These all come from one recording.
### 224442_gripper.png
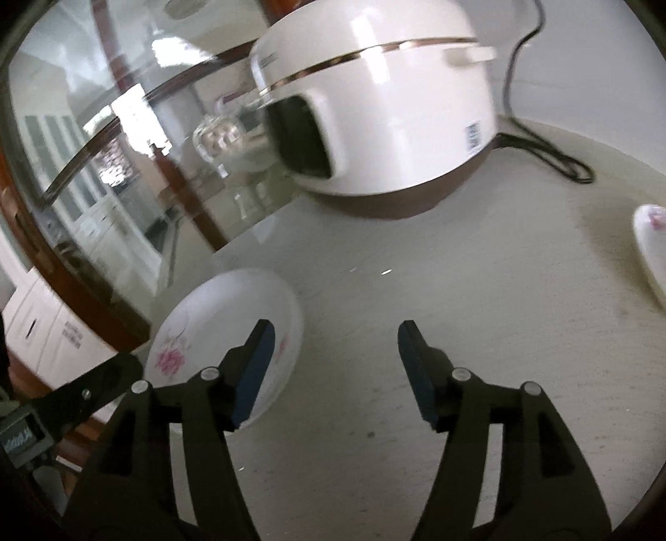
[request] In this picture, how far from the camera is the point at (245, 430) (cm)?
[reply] around 13.4 cm
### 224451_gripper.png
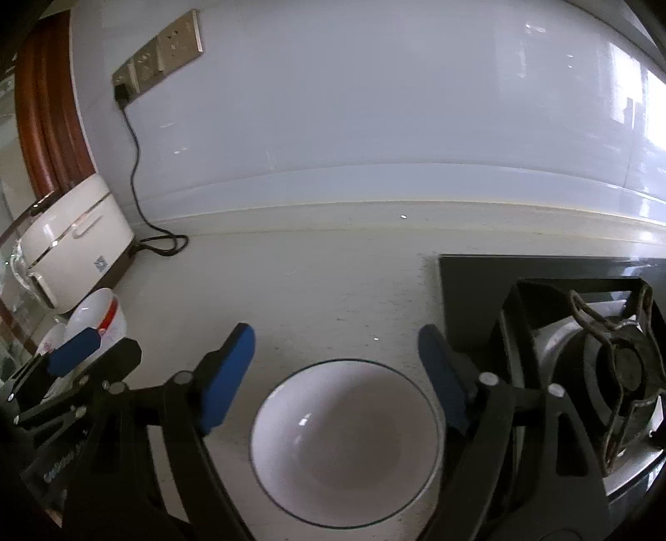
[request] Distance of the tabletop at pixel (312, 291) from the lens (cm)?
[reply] around 27.6 cm
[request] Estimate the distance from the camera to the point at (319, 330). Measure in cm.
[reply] around 23.5 cm
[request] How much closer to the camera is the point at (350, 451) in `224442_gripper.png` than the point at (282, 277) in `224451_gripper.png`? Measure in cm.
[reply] 19.2 cm
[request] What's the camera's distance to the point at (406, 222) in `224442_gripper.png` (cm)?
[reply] around 22.3 cm
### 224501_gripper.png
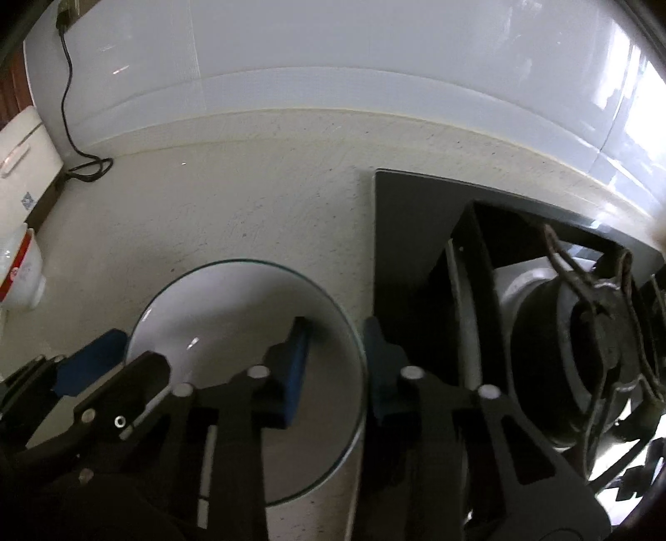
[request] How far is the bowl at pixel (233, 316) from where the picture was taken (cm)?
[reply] around 12.7 cm
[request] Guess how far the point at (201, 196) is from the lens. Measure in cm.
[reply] around 22.3 cm
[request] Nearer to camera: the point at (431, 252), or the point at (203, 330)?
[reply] the point at (203, 330)
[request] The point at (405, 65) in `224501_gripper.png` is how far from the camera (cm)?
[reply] around 19.6 cm
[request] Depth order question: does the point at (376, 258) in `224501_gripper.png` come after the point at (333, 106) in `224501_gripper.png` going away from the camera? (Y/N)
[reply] N
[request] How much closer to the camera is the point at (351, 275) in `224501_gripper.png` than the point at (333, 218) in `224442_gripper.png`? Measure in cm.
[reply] 9.3 cm
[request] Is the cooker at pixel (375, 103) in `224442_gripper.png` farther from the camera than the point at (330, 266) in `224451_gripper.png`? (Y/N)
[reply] N
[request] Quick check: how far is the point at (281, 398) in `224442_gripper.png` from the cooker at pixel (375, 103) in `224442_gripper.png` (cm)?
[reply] around 20.5 cm
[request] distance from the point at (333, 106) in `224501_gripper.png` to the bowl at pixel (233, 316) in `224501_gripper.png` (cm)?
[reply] around 23.8 cm
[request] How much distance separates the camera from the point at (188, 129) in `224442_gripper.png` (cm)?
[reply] around 33.3 cm
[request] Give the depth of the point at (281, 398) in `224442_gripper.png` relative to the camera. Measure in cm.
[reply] around 14.5 cm
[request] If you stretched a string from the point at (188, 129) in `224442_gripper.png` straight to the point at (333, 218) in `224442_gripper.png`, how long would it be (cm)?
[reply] around 30.3 cm
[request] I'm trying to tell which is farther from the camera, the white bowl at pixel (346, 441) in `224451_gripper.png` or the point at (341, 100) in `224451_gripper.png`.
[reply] the point at (341, 100) in `224451_gripper.png`
